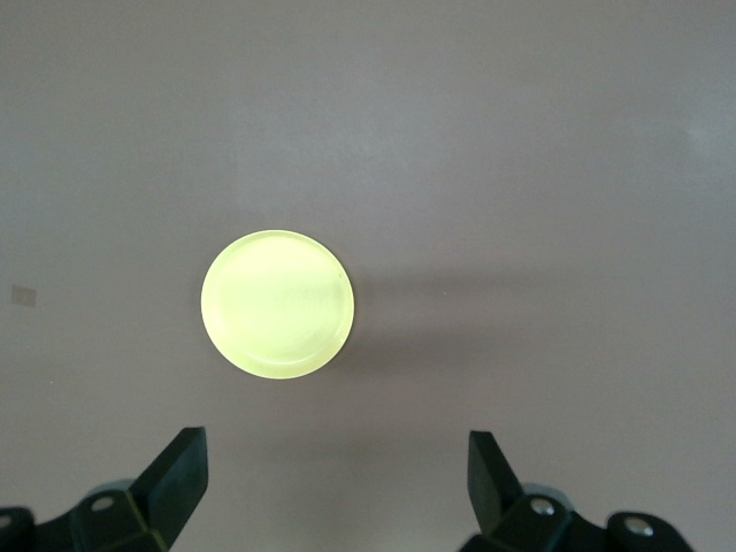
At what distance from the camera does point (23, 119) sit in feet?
1.72

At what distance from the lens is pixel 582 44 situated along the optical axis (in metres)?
0.52

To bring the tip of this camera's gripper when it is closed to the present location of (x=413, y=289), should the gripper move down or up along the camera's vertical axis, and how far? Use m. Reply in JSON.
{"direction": "up", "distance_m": 0.045}

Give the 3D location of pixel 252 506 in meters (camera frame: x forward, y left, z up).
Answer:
(0.595, 0.160, -0.308)

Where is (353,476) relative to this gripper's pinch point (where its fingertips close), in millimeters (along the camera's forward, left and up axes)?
(426, 12, -205)

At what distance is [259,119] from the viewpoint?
0.53 metres

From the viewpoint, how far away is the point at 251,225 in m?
0.55

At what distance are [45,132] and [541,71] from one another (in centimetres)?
59.4

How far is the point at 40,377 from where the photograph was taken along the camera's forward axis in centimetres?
56.8

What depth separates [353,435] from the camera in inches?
22.93

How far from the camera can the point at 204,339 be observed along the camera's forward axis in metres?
0.56

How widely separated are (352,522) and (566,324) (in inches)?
15.25

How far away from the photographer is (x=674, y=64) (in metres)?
0.52

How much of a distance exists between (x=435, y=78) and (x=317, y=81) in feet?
0.45

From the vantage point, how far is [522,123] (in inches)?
20.84

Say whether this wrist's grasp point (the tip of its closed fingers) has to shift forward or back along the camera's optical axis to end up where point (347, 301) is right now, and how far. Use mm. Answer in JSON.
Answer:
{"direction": "forward", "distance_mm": 384}

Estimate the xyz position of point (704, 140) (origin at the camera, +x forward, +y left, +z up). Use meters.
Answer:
(0.533, -0.404, 0.166)

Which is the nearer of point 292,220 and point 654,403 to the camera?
point 292,220

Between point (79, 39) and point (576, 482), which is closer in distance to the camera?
point (79, 39)

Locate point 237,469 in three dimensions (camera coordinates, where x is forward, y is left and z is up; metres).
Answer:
(0.588, 0.177, -0.255)

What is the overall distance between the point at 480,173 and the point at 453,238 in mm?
85

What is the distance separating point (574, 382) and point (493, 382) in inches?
4.14

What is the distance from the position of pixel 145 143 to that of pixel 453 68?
377 mm

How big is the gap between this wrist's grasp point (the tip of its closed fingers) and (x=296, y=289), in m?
0.40

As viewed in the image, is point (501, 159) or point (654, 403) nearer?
point (501, 159)
